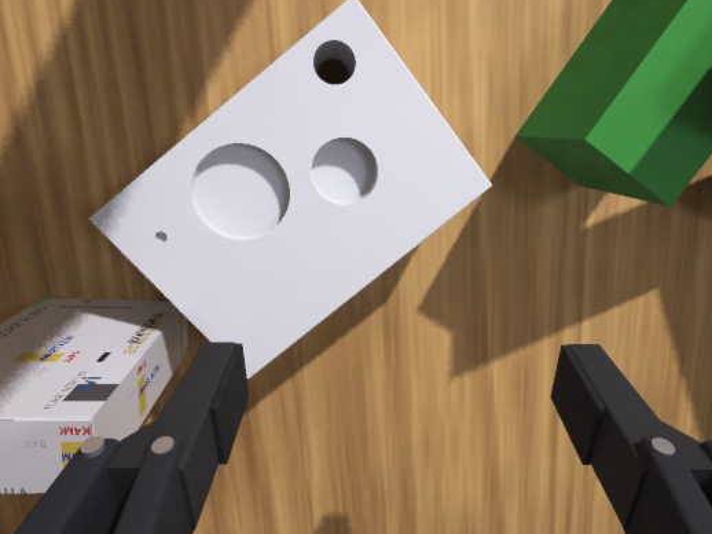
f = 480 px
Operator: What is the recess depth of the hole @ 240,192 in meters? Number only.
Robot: 0.006
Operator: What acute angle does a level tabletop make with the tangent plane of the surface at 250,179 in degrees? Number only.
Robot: 0
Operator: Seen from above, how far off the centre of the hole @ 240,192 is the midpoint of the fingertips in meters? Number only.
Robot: 0.072
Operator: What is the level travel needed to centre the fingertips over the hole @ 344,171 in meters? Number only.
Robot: 0.058
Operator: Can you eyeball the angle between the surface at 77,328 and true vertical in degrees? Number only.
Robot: 0
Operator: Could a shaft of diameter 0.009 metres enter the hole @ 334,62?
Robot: yes
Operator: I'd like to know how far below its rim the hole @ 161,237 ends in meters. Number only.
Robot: 0.004
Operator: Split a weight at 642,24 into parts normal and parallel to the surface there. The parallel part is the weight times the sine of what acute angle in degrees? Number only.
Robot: 90
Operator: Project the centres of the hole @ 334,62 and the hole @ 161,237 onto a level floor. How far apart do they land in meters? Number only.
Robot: 0.087
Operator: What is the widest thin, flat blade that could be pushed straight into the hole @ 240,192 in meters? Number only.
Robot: 0.035
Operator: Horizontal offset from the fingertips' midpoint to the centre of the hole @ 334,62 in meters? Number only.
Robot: 0.095
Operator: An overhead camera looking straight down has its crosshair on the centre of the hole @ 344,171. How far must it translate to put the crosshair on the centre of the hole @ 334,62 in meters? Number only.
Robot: 0.037
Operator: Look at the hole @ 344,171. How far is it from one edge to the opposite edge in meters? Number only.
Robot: 0.024
